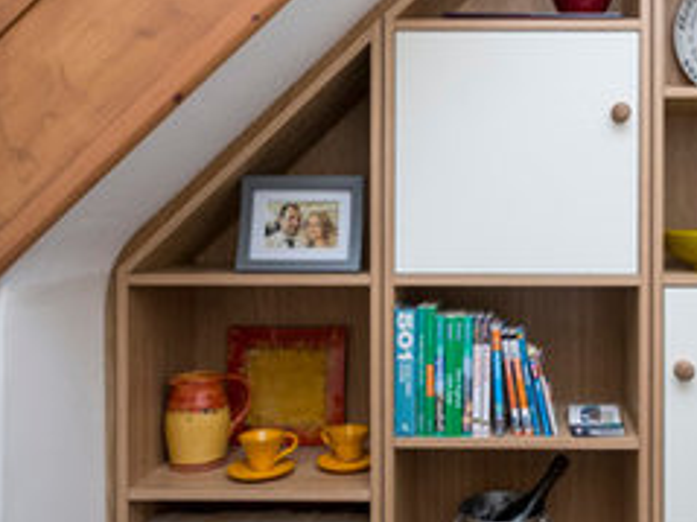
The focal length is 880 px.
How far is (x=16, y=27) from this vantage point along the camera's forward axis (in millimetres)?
1289

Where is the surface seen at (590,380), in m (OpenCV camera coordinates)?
(0.52, 0.26, 1.83)

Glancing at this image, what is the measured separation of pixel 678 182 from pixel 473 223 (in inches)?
21.2

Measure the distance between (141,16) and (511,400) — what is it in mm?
881

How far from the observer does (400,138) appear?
5.14 ft

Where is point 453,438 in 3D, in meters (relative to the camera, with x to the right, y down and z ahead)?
(0.19, 0.32, 1.57)

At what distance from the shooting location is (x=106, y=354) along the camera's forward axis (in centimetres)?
169

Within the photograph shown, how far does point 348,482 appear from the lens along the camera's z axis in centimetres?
166

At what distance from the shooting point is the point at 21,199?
50.8 inches

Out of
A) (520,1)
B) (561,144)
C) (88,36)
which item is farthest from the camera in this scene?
(520,1)

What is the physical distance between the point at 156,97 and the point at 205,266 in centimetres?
68

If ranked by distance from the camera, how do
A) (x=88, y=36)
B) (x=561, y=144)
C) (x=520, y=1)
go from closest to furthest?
(x=88, y=36)
(x=561, y=144)
(x=520, y=1)

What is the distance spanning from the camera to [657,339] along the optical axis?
4.86 ft

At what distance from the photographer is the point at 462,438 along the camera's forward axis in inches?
61.7

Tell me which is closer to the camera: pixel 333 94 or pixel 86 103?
pixel 86 103

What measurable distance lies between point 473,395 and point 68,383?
0.67 meters

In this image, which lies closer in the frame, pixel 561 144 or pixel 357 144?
pixel 561 144

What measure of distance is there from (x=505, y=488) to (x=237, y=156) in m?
0.89

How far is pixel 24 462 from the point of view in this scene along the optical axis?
1404 millimetres

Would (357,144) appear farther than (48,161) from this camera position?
Yes

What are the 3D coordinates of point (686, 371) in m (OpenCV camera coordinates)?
(0.59, 0.19, 1.45)

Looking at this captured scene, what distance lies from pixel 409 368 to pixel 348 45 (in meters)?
0.59

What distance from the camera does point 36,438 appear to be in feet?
4.71
